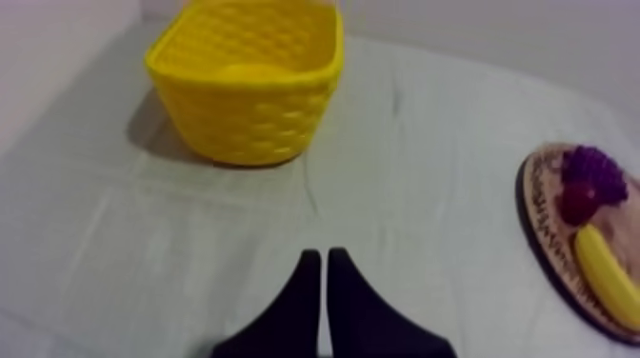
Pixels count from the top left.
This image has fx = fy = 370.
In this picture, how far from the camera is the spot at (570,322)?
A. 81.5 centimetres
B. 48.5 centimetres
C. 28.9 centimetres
C. 28.9 centimetres

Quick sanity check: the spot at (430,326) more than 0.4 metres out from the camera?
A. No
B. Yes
A. No

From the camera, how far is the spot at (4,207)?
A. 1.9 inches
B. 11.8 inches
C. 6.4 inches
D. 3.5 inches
B. 11.8 inches

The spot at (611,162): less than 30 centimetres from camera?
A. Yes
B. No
B. No

